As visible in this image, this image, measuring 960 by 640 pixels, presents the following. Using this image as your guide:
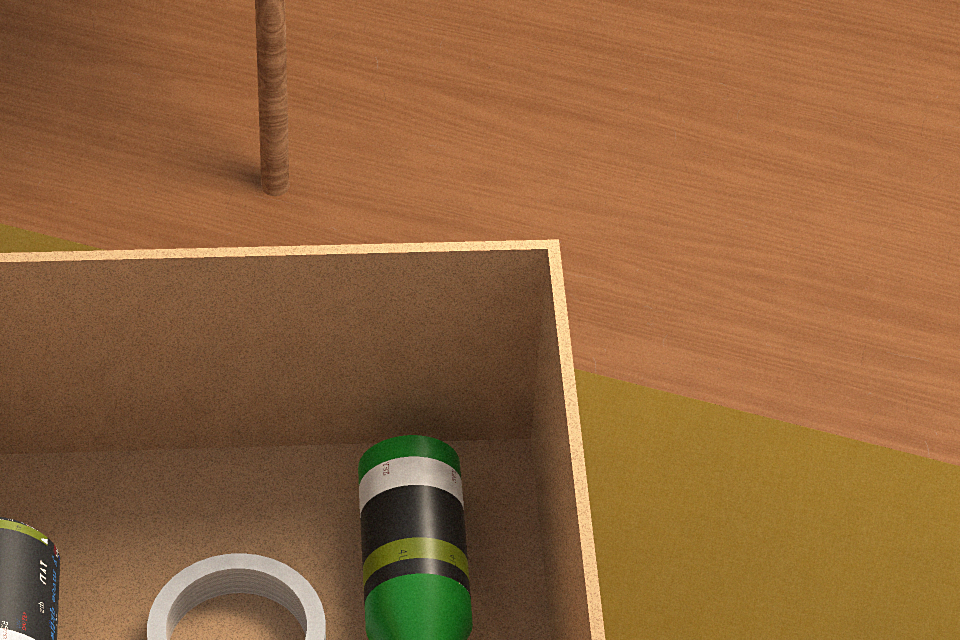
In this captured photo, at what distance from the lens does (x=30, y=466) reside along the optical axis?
1.52m

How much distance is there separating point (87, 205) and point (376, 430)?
1156 millimetres

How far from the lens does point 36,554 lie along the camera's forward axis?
4.617 feet

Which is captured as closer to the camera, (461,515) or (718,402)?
(461,515)

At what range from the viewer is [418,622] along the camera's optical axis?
1404 mm

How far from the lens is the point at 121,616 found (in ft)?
4.79

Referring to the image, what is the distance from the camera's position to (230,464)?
5.020 ft

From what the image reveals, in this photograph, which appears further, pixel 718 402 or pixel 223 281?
pixel 718 402

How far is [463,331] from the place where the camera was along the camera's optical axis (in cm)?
147.2

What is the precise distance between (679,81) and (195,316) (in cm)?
139.9

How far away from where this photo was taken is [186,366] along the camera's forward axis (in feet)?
4.85

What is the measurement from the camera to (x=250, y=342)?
1466 millimetres

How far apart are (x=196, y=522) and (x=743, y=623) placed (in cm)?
31.3

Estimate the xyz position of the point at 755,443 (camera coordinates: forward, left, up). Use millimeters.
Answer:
(1561, -162, -73)

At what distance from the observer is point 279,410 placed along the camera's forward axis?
4.969 ft

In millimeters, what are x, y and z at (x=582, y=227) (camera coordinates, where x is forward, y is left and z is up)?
(2636, -102, 92)

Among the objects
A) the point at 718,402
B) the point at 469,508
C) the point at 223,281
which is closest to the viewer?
the point at 223,281

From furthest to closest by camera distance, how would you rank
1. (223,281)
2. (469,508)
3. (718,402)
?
1. (718,402)
2. (469,508)
3. (223,281)

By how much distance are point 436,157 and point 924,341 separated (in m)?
0.52

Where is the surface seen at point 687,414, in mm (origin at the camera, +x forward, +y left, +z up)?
(1573, -123, -56)

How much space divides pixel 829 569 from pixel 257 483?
12.97 inches

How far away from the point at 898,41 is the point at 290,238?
0.70m

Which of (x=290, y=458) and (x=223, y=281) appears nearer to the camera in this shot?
(x=223, y=281)
